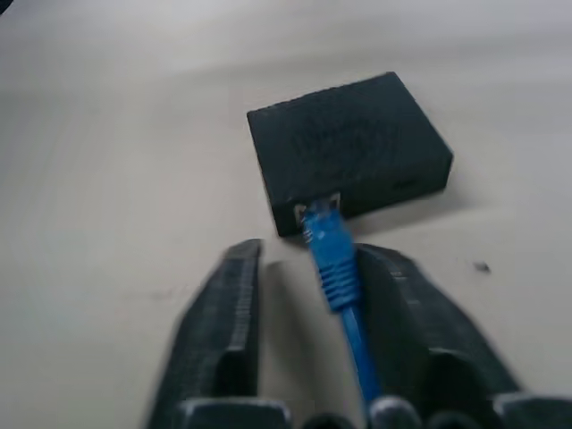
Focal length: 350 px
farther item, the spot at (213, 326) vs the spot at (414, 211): spot at (414, 211)
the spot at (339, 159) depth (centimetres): 10.1
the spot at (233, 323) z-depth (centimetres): 6.3
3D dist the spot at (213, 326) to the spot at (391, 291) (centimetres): 3.7
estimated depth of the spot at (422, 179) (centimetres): 11.0
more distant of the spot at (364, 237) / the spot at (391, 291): spot at (364, 237)
